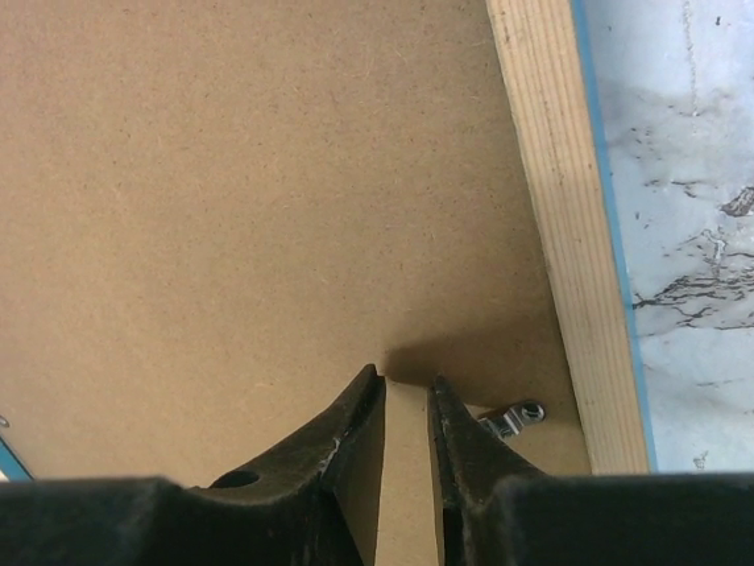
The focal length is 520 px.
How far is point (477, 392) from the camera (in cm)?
15.0
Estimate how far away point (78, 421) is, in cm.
23.7
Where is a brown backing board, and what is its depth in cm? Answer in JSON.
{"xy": [534, 29], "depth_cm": 9.2}
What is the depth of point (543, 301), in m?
0.129
